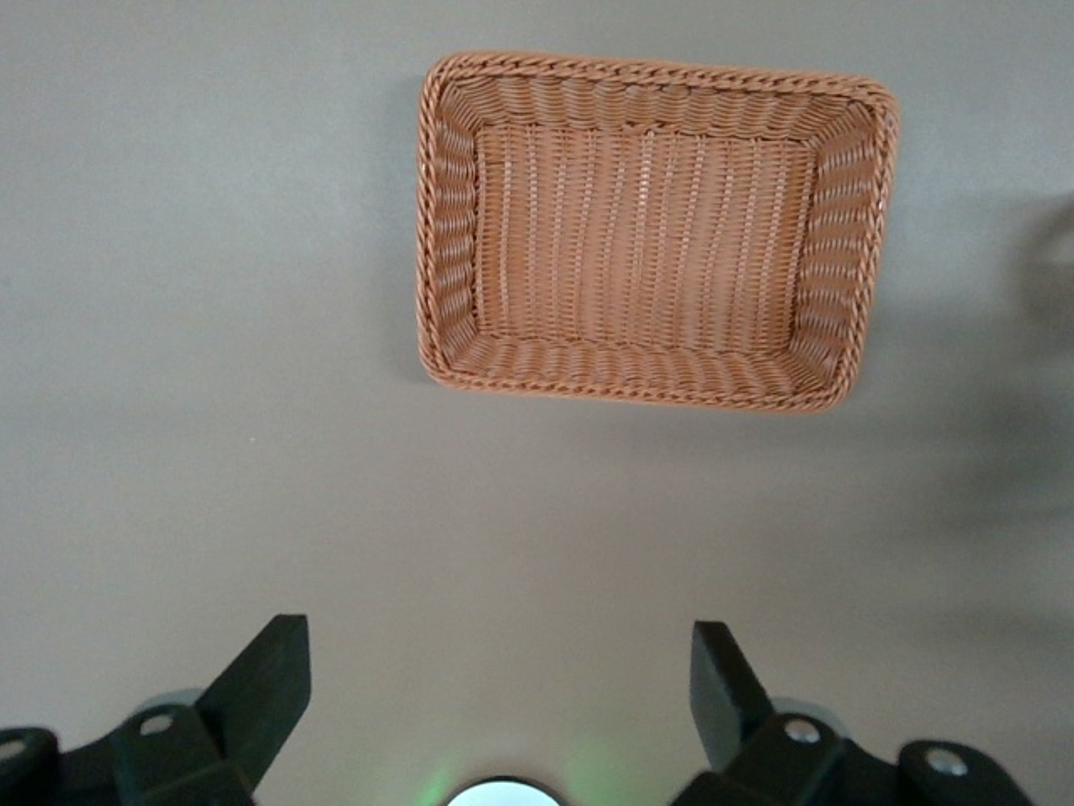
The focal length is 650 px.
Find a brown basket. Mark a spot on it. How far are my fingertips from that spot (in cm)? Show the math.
Where the fingertips would meet: at (501, 656), depth: about 16.4 cm
Brown basket: at (646, 230), depth: about 54.0 cm
Ahead = object depth - fingertip depth = 54.0 - 16.4 = 37.6 cm
Right of the fingertips: about 9.7 cm
Down from the fingertips: about -21.1 cm
Distance = sqrt(ahead^2 + right^2 + down^2) = sqrt(37.6^2 + 9.7^2 + (-21.1)^2) = 44.2 cm
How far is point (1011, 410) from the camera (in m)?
0.578
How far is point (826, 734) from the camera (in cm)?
10.4
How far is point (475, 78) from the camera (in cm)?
46.3
